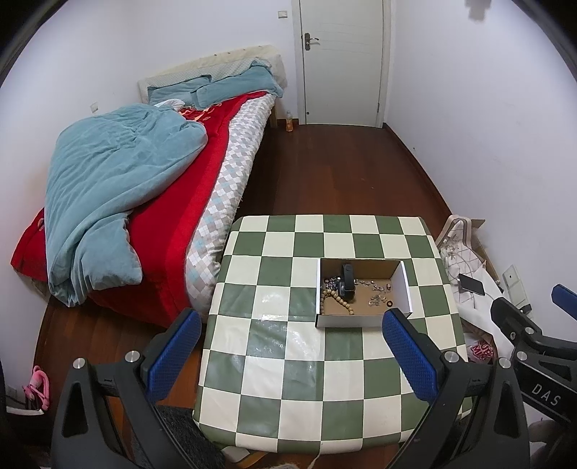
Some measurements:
Straight-line distance, the green-and-white checked table at (289, 346) to the bed at (144, 195): 59 centimetres.
The distance from the camera to the closed white door at (343, 61) is 152 centimetres.
Measured from the camera, the black watch at (347, 281) is 41 centimetres away.
Relative to the camera, the point at (429, 293) sits at a depth of 43 centimetres.
Measured from the camera, the green-and-white checked table at (289, 346) is 39 centimetres away.
The photo places the open cardboard box at (406, 285) at a depth of 37 centimetres.
Looking through the camera, the bed at (144, 195) is about 57 centimetres away.
The depth at the point at (471, 237) is 77 centimetres.
